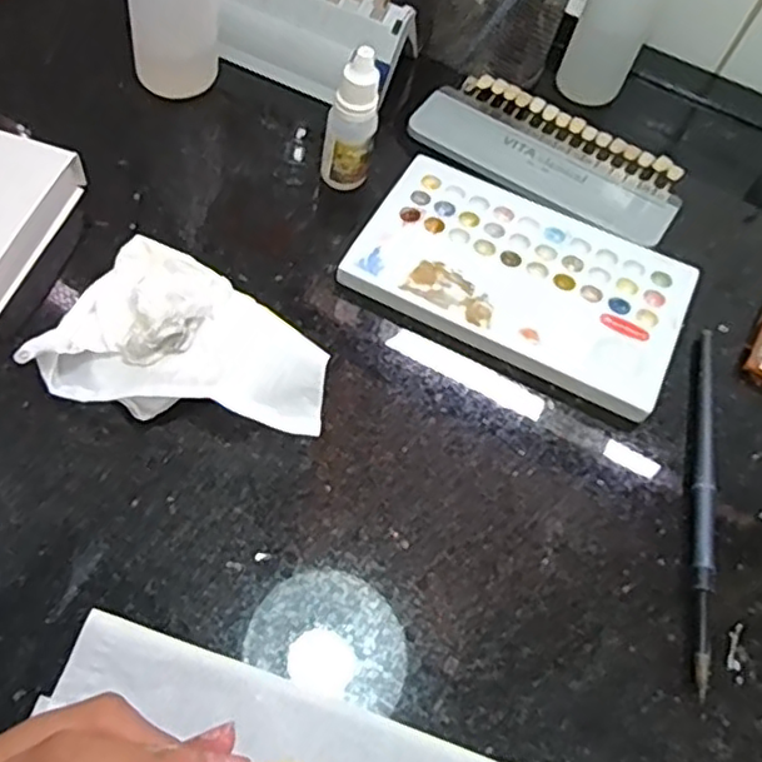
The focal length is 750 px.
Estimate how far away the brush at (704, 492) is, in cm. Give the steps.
Edge pixels: (704, 330), (702, 699)
Actual size across the line of sight: about 15.4 cm
Apparent size = sqrt((704 - 702)^2 + (699 - 330)^2) = 369 px
Depth = focal length * actual size / apparent size = 750 * 15.4 / 369 = 31.3 cm
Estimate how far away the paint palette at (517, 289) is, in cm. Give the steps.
Edge pixels: (367, 220), (676, 347)
Actual size across the line of sight: about 16.4 cm
Apparent size = sqrt((676 - 367)^2 + (347 - 220)^2) = 334 px
Depth = focal length * actual size / apparent size = 750 * 16.4 / 334 = 36.8 cm
